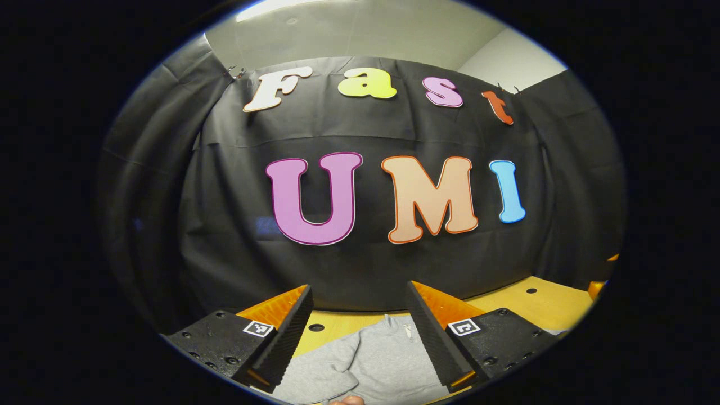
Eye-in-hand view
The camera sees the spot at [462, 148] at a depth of 58 centimetres.
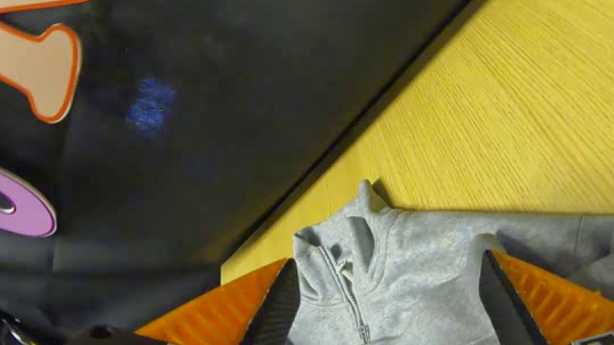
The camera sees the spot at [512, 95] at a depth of 26 centimetres.
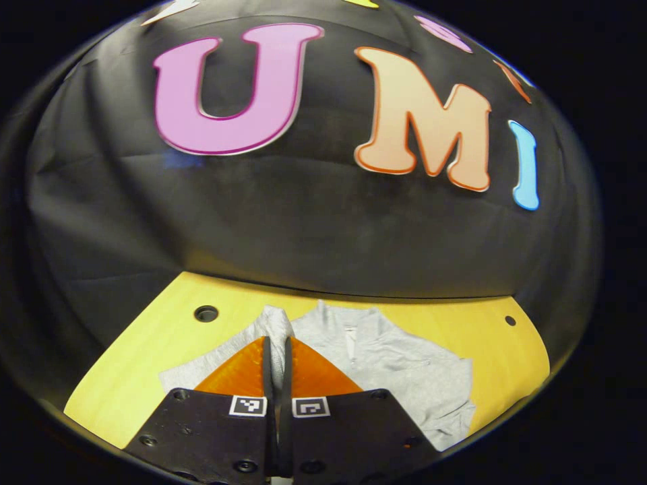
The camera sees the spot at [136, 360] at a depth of 20 centimetres.
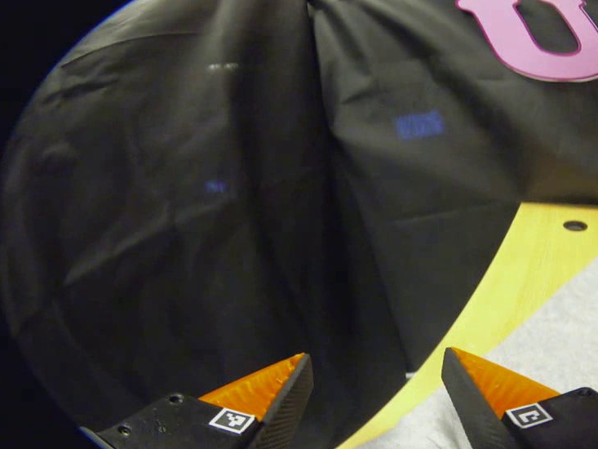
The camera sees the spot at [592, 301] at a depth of 13 centimetres.
